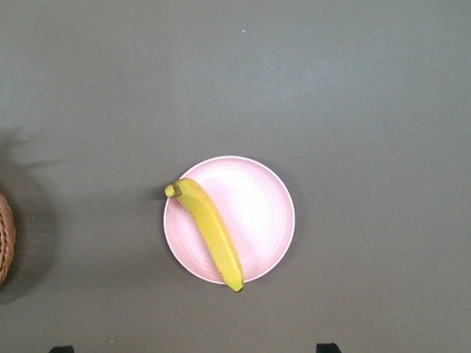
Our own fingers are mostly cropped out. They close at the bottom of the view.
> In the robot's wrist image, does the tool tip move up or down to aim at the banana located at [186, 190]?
up
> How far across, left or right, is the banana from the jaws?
left: 0.038 metres
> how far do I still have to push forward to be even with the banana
0.431 metres
